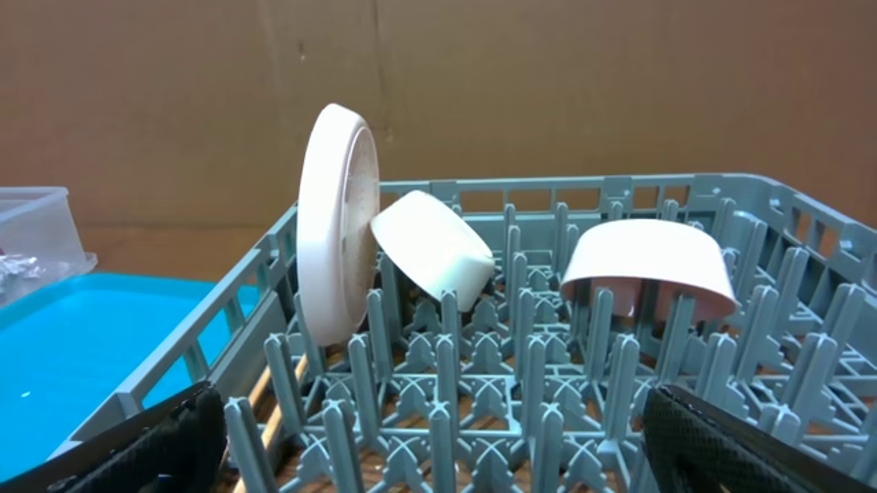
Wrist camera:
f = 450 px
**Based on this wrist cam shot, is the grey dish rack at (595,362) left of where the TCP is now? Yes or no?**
no

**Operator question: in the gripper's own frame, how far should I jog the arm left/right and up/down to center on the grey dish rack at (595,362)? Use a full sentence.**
Aligning the claw with the grey dish rack at (595,362) in the tool frame takes 0.116 m right and 0.142 m down.

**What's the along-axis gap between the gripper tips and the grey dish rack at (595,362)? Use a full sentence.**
Depth-wise, along the approach, the grey dish rack at (595,362) lies in front of the fingers by 0.189 m.

